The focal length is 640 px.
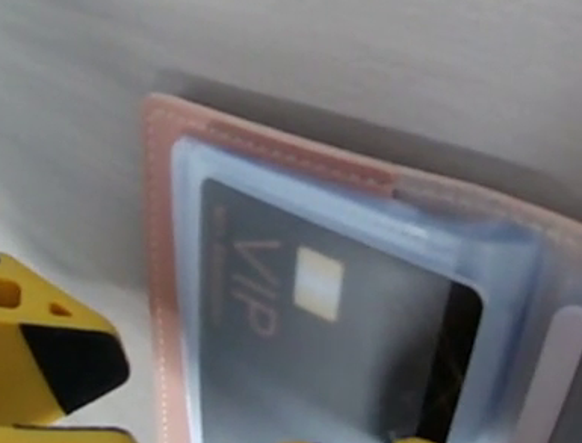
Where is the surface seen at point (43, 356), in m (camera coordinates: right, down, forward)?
(-0.055, 0.030, 0.130)

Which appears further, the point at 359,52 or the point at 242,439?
the point at 242,439

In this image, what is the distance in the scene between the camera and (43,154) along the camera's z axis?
0.568 ft

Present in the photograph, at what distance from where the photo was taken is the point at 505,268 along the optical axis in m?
0.089

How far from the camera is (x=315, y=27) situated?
10.5cm

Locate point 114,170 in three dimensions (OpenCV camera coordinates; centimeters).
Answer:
(-4.4, -1.2, 15.3)

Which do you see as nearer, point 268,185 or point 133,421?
point 268,185

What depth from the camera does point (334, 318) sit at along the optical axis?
107mm

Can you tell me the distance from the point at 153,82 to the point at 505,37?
0.256 ft

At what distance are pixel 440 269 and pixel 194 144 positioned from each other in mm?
56

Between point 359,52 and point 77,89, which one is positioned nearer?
point 359,52

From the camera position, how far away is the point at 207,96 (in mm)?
126

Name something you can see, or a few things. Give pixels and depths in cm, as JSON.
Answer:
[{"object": "pinkish card holder", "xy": [159, 292], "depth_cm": 15.3}, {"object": "dark credit card", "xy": [339, 334], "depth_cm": 10.7}]

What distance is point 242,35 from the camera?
0.115 m

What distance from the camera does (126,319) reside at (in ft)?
0.557

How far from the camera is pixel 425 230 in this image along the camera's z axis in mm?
94

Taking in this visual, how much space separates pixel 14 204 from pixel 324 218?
0.133 m
